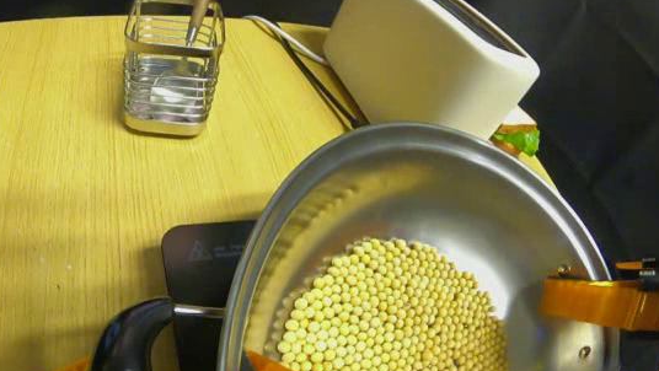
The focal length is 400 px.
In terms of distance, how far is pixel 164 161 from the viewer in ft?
0.96

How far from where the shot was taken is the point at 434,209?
0.26 m

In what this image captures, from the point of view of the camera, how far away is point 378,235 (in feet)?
0.82

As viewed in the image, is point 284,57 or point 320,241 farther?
point 284,57

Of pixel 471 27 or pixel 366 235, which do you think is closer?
pixel 366 235

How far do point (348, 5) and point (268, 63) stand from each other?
0.420 feet

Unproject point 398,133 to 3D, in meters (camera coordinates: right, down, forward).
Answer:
(0.040, -0.031, 0.216)

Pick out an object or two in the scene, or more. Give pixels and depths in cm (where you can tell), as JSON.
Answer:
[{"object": "steel pot", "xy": [422, 179], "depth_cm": 24.4}, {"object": "black induction cooktop", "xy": [201, 253], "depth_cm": 19.6}, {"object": "wire utensil rack", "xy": [173, 63]}]

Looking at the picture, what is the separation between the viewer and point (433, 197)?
257 mm

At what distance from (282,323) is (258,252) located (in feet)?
0.24

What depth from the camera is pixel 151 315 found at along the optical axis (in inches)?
4.46

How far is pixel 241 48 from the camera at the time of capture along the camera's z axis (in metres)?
0.45

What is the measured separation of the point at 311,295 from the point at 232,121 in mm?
215

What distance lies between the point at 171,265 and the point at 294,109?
25.8 centimetres

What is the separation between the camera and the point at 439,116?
348 millimetres

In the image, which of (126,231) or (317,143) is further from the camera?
(317,143)

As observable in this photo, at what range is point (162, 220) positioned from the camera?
0.842ft

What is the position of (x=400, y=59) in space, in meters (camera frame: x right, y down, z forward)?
(0.078, -0.135, 0.370)
